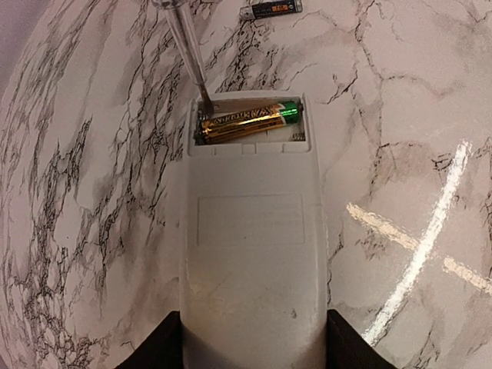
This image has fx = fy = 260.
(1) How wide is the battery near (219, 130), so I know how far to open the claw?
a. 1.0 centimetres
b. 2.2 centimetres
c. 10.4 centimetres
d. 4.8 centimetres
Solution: a. 1.0 centimetres
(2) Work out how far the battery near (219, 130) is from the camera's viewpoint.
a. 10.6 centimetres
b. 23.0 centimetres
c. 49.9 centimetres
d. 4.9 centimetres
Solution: a. 10.6 centimetres
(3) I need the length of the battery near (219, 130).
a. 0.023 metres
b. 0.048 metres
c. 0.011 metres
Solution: b. 0.048 metres
